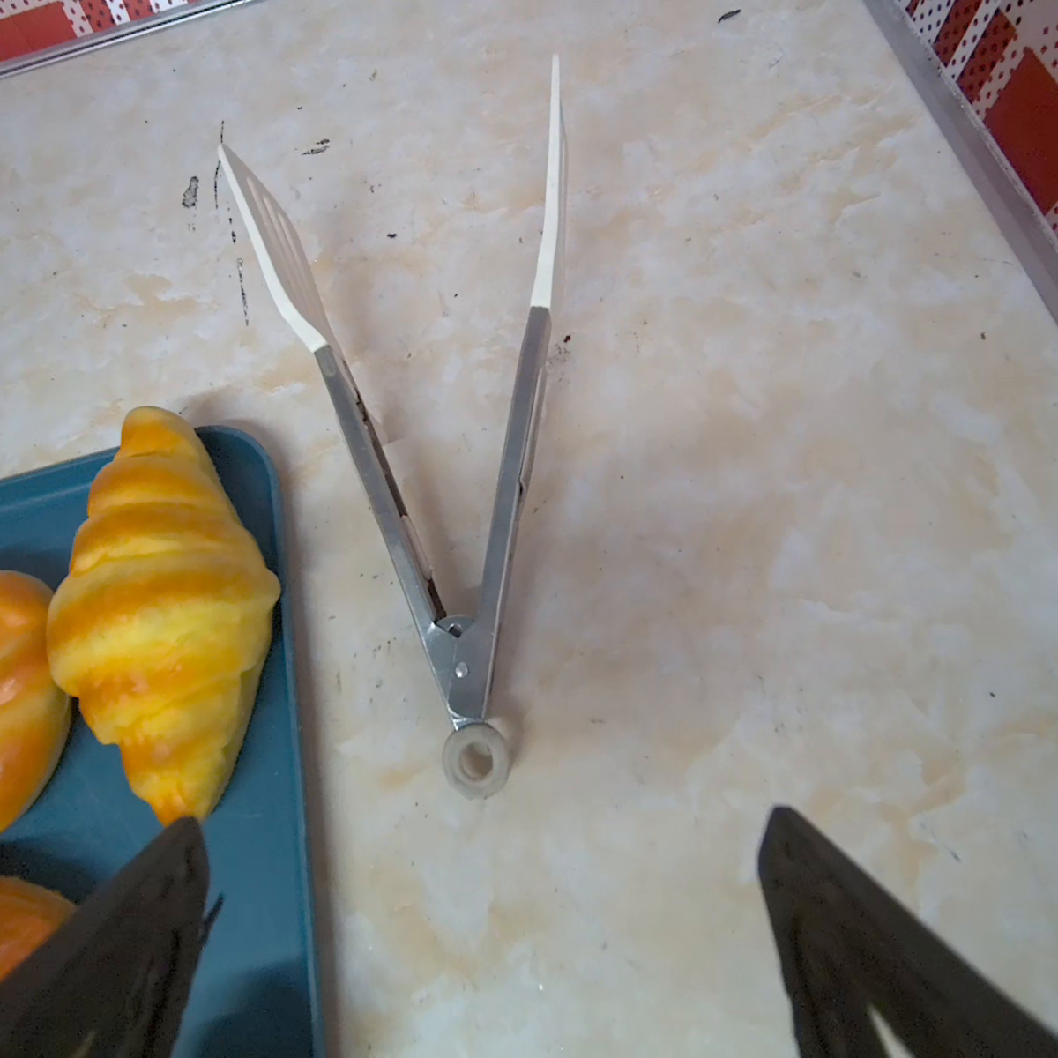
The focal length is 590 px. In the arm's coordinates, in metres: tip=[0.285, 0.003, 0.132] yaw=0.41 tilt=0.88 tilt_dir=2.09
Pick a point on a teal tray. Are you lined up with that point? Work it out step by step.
Teal tray: at (10, 523)
Going straight down, the gripper lands at: (518, 819)
Offset right in the picture ≈ -0.230 m
Offset up in the picture ≈ 0.115 m
Picture right, in the arm's axes = (cos(yaw), sin(yaw)) = (cos(0.41), sin(0.41)) = (0.917, 0.399)
Picture up, in the arm's axes = (-sin(yaw), cos(yaw)) = (-0.399, 0.917)
Move = offset right * picture right + offset up * picture up = -0.230 * (0.917, 0.399) + 0.115 * (-0.399, 0.917) = (-0.257, 0.014) m
New position = tip + move = (0.285, 0.003) + (-0.257, 0.014) = (0.028, 0.017) m
Length of the move = sqrt((-0.257)^2 + 0.014^2) = 0.257 m
Lined up (within 0.02 m)? 0.257 >= 0.02, so no
